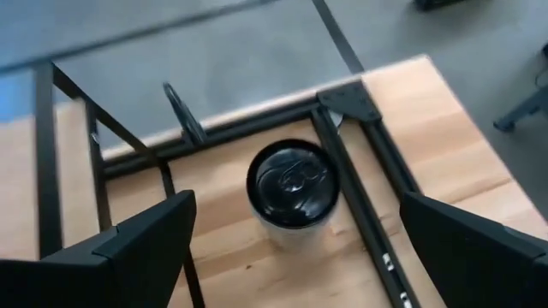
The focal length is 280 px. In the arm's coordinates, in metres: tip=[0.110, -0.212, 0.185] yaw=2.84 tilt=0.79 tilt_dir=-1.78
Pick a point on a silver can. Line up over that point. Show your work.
Silver can: pixel (293, 184)
Where the gripper would land: (305, 223)
Gap right in the image ≈ -0.007 m
Gap up in the image ≈ 0.023 m
Image right, in the arm's axes = (cos(yaw), sin(yaw)) = (cos(2.84), sin(2.84)) = (-0.955, 0.297)
Image up, in the arm's axes = (-sin(yaw), cos(yaw)) = (-0.297, -0.955)
Move = gap right × image right + gap up × image up = -0.007 × (-0.955, 0.297) + 0.023 × (-0.297, -0.955) = (0.000, -0.024) m
New position = tip + move = (0.110, -0.212) + (0.000, -0.024) = (0.110, -0.236) m
Distance to move = √(0.000² + (-0.024)²) = 0.024 m
Lined up already (within 0.02 m)? 0.024 ≥ 0.02, so no
